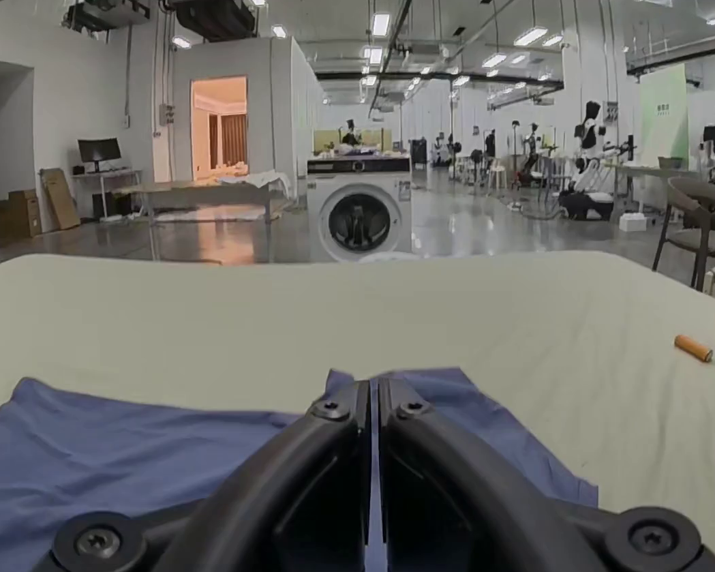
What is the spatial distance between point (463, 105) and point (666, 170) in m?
4.94

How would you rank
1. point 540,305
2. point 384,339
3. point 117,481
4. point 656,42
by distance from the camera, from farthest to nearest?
point 656,42 → point 540,305 → point 384,339 → point 117,481

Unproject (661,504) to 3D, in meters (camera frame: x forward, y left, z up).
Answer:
(0.252, -0.271, -0.220)

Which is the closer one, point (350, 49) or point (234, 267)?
point (234, 267)

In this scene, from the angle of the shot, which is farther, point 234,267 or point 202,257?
point 202,257

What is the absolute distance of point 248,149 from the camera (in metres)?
6.67

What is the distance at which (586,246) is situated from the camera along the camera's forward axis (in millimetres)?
3287

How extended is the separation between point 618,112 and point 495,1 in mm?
4450

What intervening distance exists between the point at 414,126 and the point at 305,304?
7.86m

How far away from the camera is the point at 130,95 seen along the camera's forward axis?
553.4 cm

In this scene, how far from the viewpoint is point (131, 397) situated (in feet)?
1.53

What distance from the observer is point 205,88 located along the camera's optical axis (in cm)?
649.4

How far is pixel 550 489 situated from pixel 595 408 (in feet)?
0.53

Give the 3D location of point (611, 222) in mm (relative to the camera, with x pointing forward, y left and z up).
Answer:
(4283, -3297, 709)

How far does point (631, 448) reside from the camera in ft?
1.09

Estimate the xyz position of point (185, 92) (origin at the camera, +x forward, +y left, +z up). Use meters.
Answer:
(6.212, 3.337, 3.497)

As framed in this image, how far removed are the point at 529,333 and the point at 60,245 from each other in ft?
16.43

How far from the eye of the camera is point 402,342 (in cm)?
62.6

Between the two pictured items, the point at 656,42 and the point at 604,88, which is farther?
the point at 656,42

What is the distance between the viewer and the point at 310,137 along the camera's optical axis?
303.38 inches

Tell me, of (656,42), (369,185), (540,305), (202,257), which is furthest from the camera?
(656,42)

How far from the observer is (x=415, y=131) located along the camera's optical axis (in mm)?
7777

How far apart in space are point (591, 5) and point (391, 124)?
16.432ft
